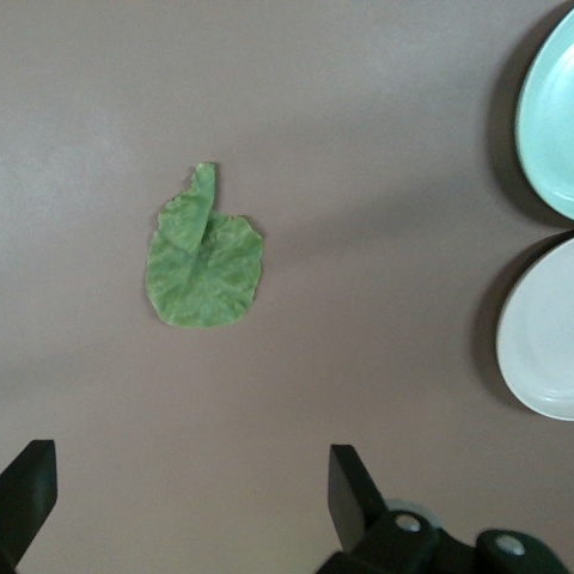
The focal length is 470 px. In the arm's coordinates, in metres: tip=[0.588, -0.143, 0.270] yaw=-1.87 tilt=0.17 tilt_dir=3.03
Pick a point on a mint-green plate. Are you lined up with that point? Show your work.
Mint-green plate: at (560, 101)
Spot straight below the gripper: (201, 285)
Gap right in the picture ≈ 0.309 m
Gap up in the picture ≈ 0.156 m
Picture right, in the arm's axes = (cos(yaw), sin(yaw)) = (cos(-1.87), sin(-1.87)) = (-0.295, -0.956)
Picture up, in the arm's axes = (-sin(yaw), cos(yaw)) = (0.956, -0.295)
Move = gap right * picture right + gap up * picture up = 0.309 * (-0.295, -0.956) + 0.156 * (0.956, -0.295) = (0.058, -0.341) m
Goal = tip + move = (0.588, -0.143) + (0.058, -0.341) = (0.646, -0.484) m
Length of the move = sqrt(0.058^2 + (-0.341)^2) = 0.346 m
Lined up (within 0.02 m)? 0.346 >= 0.02, so no
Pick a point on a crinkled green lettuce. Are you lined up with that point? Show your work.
Crinkled green lettuce: at (203, 257)
Spot straight below the gripper: (201, 285)
Gap right in the picture ≈ 0.003 m
Gap up in the picture ≈ 0.026 m
Picture right, in the arm's axes = (cos(yaw), sin(yaw)) = (cos(-1.87), sin(-1.87)) = (-0.295, -0.956)
Picture up, in the arm's axes = (-sin(yaw), cos(yaw)) = (0.956, -0.295)
Move = gap right * picture right + gap up * picture up = 0.003 * (-0.295, -0.956) + 0.026 * (0.956, -0.295) = (0.024, -0.011) m
Goal = tip + move = (0.588, -0.143) + (0.024, -0.011) = (0.612, -0.154) m
Length of the move = sqrt(0.024^2 + (-0.011)^2) = 0.026 m
Lined up (within 0.02 m)? 0.026 >= 0.02, so no
